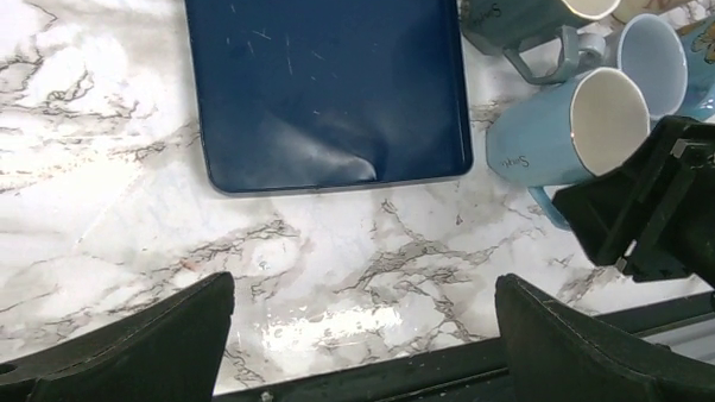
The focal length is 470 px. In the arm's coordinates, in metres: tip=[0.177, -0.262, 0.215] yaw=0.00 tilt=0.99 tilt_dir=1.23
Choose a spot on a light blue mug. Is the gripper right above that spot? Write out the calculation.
Light blue mug: at (565, 136)
Spot straight below the gripper: (248, 263)
Error right in the picture ≈ 0.194 m
Error up in the picture ≈ 0.087 m
Picture right, in the arm's axes = (cos(yaw), sin(yaw)) = (cos(0.00), sin(0.00)) = (1.000, 0.000)
Picture up, in the arm's axes = (-sin(yaw), cos(yaw)) = (0.000, 1.000)
Move = error right * picture right + error up * picture up = 0.194 * (1.000, 0.000) + 0.087 * (0.000, 1.000) = (0.194, 0.087) m
Goal = tip + move = (0.177, -0.262) + (0.194, 0.087) = (0.371, -0.175) m
Length of the move = sqrt(0.194^2 + 0.087^2) = 0.213 m
Lined up (within 0.02 m)? 0.213 >= 0.02, so no
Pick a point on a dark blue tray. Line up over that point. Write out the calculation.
Dark blue tray: at (326, 37)
Spot straight below the gripper: (248, 263)
Error right in the picture ≈ 0.056 m
Error up in the picture ≈ 0.171 m
Picture right, in the arm's axes = (cos(yaw), sin(yaw)) = (cos(0.00), sin(0.00)) = (1.000, 0.000)
Picture up, in the arm's axes = (-sin(yaw), cos(yaw)) = (0.000, 1.000)
Move = error right * picture right + error up * picture up = 0.056 * (1.000, 0.000) + 0.171 * (0.000, 1.000) = (0.056, 0.171) m
Goal = tip + move = (0.177, -0.262) + (0.056, 0.171) = (0.233, -0.091) m
Length of the move = sqrt(0.056^2 + 0.171^2) = 0.180 m
Already lined up (within 0.02 m)? 0.180 >= 0.02, so no
